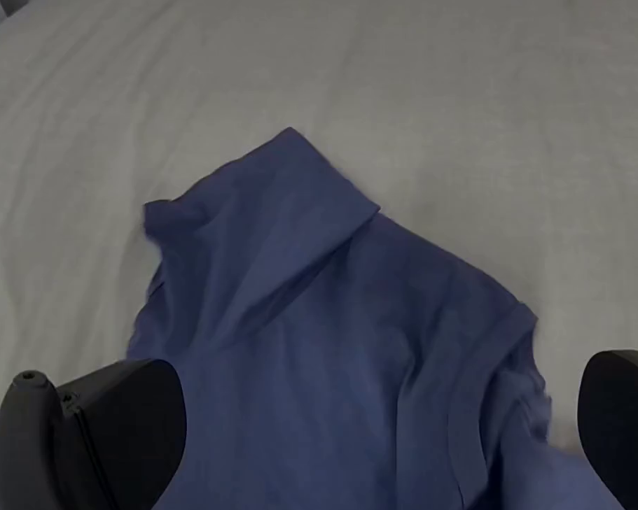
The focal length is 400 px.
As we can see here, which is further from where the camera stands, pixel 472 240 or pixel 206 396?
pixel 472 240

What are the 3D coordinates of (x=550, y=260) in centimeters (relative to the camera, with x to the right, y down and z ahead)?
(17.8, 1.1, 27.6)

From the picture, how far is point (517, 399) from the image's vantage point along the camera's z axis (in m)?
0.230

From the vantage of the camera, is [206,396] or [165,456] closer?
[165,456]

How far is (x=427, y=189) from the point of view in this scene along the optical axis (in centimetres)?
32.6

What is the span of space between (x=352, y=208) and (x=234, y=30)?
0.384 metres

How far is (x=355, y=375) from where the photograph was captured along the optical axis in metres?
0.255

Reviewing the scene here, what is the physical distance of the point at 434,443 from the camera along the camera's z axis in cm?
22.9

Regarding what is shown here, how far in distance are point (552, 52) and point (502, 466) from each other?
46.1cm

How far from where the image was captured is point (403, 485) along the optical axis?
0.222m

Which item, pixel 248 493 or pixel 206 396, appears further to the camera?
pixel 206 396

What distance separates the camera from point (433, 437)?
231 mm

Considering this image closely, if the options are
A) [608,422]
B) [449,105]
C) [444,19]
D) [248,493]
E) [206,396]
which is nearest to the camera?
[608,422]

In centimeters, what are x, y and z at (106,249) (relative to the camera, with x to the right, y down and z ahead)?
(-19.9, 0.3, 34.7)

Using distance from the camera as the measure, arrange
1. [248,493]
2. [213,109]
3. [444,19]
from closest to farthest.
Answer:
[248,493], [213,109], [444,19]

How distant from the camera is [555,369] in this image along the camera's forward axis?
0.788 feet

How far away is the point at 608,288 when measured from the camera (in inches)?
10.02

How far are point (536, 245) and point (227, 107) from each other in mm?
345

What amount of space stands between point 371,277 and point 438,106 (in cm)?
20.6

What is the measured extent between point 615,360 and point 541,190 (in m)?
0.275

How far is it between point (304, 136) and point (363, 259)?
155 millimetres

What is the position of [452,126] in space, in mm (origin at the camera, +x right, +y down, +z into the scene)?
(129, -123, 355)

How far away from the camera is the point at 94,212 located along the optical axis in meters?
0.371
